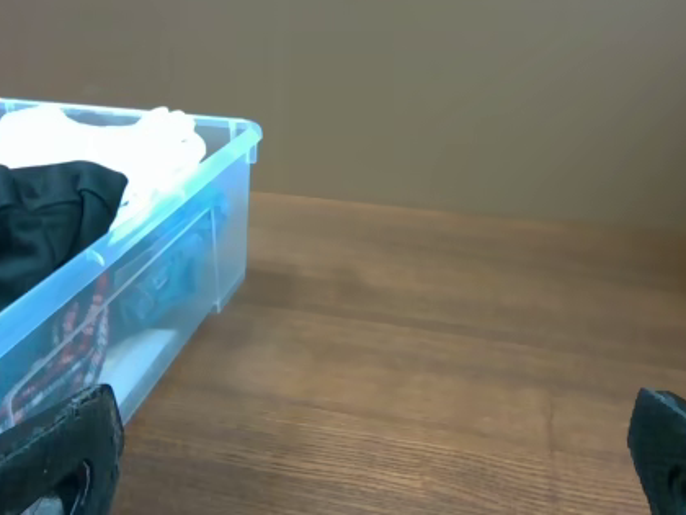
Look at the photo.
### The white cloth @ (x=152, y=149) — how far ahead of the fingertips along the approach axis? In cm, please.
31.4cm.

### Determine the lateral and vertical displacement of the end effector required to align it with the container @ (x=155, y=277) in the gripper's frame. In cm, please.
Left by 14.4cm, then down by 9.6cm.

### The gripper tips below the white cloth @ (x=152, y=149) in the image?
Yes.

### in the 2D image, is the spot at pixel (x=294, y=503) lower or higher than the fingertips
Lower.

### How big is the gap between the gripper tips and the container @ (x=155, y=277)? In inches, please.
10.6in.

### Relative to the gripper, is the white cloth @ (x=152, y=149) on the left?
Yes.

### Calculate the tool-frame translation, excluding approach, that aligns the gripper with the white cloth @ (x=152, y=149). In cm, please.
Left by 18.2cm, then down by 4.8cm.

